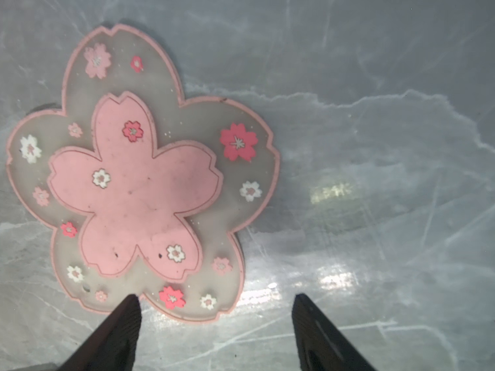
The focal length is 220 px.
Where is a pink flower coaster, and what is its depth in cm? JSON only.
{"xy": [156, 168], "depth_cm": 11.9}
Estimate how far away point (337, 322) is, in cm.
11.8
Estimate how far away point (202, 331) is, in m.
0.134
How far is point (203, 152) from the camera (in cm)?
11.3
